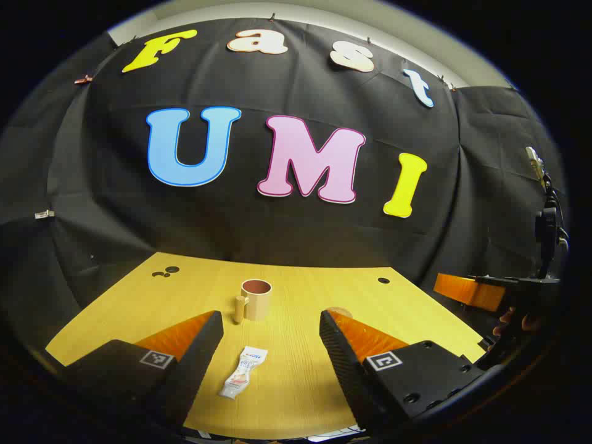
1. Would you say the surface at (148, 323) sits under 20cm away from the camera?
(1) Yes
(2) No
(2) No
